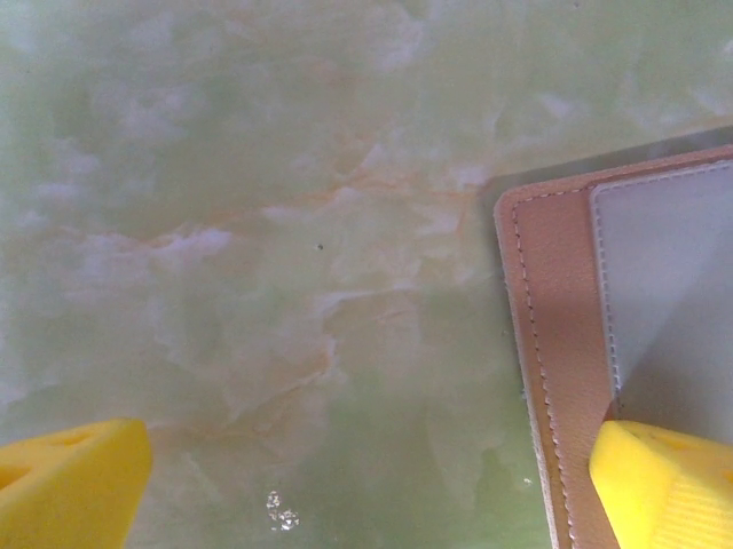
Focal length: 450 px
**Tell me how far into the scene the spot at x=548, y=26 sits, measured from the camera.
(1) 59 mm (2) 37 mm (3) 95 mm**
3

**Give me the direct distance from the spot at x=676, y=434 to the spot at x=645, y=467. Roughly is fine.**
10 mm

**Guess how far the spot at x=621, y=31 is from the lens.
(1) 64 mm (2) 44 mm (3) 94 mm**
3

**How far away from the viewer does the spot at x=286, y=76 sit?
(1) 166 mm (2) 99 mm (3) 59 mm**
2

